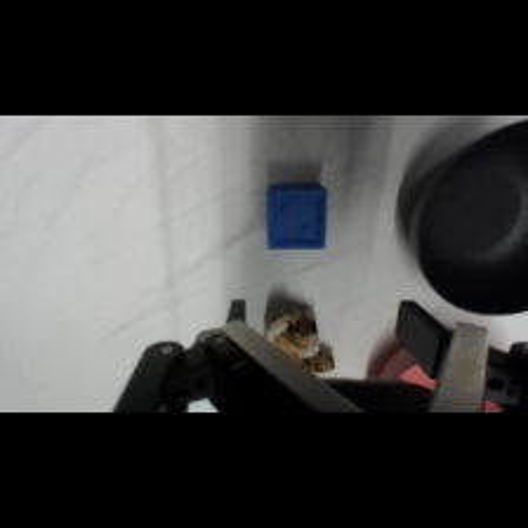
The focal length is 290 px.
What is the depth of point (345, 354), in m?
0.373
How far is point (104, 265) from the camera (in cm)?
34.1
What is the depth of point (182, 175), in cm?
30.5
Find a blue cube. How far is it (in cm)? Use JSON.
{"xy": [295, 213], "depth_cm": 26.8}
